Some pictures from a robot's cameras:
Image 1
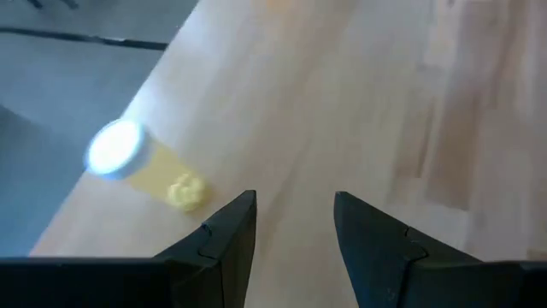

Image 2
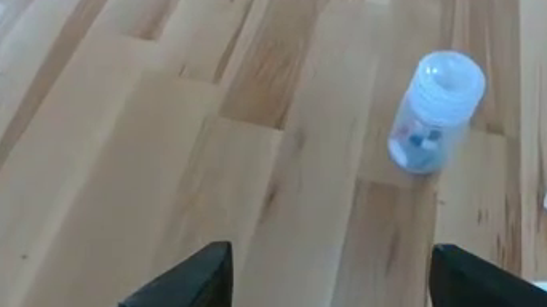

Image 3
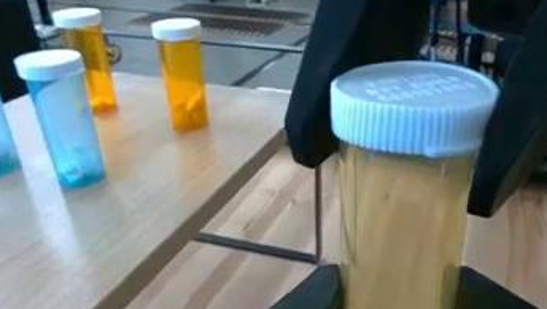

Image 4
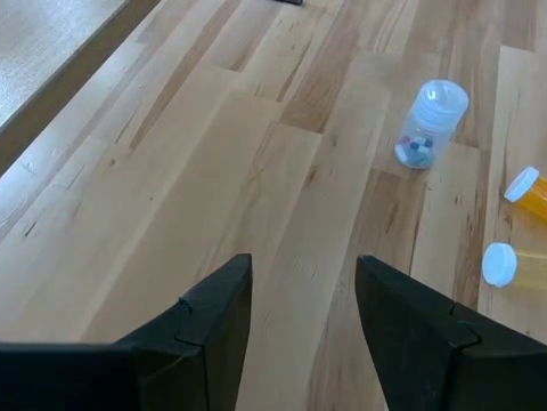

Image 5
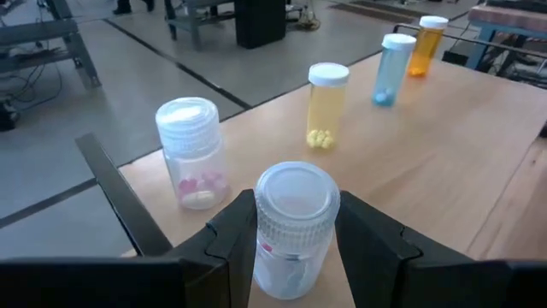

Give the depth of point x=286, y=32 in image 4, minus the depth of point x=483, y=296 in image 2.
288 millimeters

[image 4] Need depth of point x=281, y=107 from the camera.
315 millimeters

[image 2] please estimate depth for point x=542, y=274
245 millimeters

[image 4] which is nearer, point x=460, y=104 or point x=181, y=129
point x=460, y=104

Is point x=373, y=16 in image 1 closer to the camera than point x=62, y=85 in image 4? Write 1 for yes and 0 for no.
0

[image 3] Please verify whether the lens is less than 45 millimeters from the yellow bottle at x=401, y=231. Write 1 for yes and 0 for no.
0

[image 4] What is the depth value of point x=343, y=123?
306 millimeters

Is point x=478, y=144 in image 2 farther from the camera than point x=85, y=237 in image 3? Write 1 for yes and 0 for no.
1

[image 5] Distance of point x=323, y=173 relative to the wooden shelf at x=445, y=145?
165 millimeters

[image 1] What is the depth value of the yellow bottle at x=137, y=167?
114 millimeters

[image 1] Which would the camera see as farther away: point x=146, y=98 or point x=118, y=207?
point x=146, y=98

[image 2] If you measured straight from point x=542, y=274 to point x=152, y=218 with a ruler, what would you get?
194 millimeters

